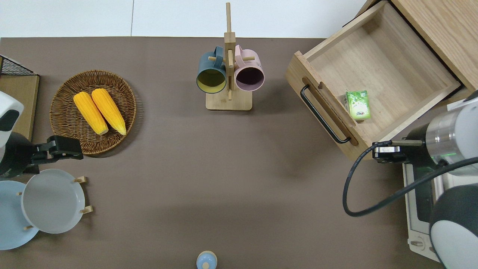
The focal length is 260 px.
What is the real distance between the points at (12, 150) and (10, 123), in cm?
4.8
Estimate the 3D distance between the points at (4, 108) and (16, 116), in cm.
1.7
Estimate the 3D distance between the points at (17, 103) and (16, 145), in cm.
7.1
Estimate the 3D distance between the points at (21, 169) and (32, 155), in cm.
2.5
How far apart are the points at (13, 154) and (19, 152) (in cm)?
1.0
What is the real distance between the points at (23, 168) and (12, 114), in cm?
9.9
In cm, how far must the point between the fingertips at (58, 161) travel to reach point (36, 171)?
4.3
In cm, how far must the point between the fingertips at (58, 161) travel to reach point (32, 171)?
4.5
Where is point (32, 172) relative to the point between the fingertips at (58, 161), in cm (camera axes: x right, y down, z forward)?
-3.8, 1.9, -1.7
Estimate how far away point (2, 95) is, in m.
0.347
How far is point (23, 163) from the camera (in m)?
0.395
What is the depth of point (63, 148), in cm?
43.4
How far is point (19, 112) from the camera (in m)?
0.357
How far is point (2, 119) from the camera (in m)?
0.337
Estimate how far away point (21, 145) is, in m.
0.390
